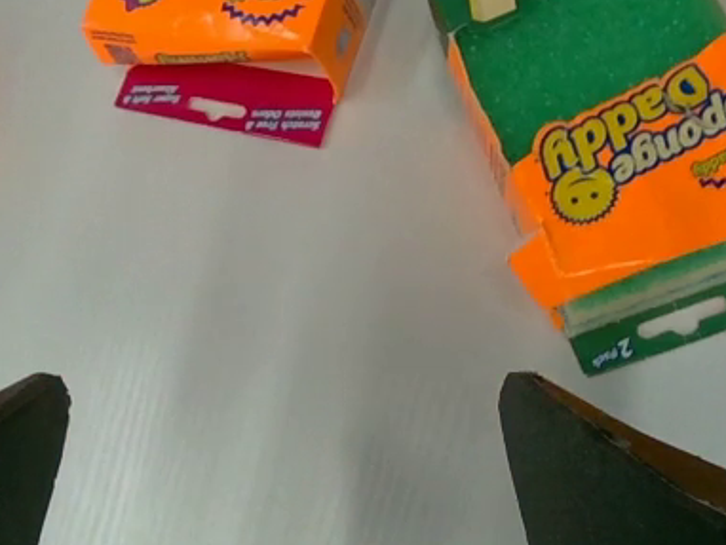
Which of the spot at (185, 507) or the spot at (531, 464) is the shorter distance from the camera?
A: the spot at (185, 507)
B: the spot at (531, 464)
B
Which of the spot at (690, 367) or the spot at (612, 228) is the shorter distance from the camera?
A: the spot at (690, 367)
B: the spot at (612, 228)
B
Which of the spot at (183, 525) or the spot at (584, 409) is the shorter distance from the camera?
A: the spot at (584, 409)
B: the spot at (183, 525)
A
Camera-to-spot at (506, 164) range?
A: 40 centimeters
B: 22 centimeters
B
